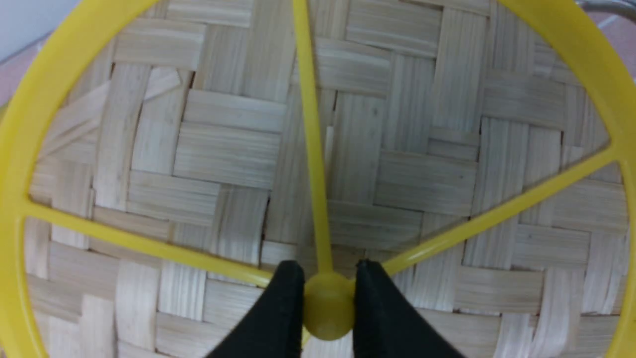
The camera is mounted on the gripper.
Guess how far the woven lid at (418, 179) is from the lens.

I'd say 12.5 centimeters.

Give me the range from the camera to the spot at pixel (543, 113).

Its depth is about 13.1 centimeters.

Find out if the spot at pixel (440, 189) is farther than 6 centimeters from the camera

Yes.

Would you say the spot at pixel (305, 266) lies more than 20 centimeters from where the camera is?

No.

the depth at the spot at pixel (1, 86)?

Looks like 27.5 centimeters.

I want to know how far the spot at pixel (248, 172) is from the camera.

About 12.5 centimeters from the camera.

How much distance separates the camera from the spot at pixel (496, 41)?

The camera is 12.6 centimeters from the spot at pixel (496, 41).

